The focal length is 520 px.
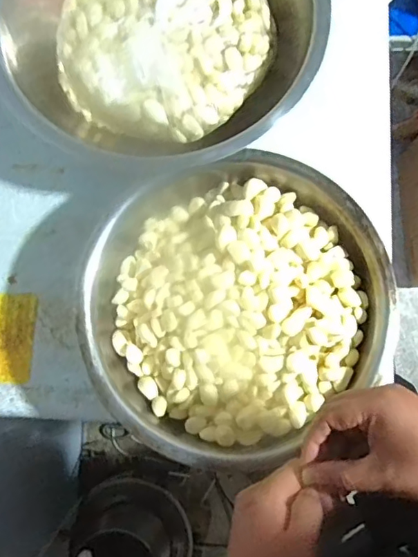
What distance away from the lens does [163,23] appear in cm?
59.1

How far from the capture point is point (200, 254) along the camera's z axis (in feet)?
1.822

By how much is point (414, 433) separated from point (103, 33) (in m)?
0.517

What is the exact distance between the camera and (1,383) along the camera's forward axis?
2.002 feet

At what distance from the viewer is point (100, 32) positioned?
588 millimetres

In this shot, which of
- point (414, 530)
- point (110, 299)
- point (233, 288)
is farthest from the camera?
point (110, 299)

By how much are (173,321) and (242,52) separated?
0.320 m

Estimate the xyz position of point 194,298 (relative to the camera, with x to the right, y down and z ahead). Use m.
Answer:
(-0.015, 0.021, 0.540)

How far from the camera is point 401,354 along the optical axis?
4.696ft

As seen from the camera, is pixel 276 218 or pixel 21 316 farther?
pixel 21 316

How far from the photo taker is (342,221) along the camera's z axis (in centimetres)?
55.6

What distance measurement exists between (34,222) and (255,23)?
35.7cm

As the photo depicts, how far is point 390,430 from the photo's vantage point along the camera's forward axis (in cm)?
37.6

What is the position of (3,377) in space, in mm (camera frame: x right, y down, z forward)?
(-240, 116, 612)

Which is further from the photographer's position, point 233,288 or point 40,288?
point 40,288

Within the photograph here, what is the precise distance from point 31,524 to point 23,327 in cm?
63.3

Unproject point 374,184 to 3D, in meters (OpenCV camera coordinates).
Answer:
(0.220, -0.125, 0.682)

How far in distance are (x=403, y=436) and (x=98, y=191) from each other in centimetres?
46.0

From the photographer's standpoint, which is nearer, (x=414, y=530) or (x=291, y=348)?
(x=414, y=530)

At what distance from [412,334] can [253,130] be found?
1064mm

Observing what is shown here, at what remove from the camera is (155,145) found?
67.9 centimetres

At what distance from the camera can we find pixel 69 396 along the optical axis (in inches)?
23.74

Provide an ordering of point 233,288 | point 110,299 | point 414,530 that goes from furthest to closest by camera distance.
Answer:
1. point 110,299
2. point 233,288
3. point 414,530
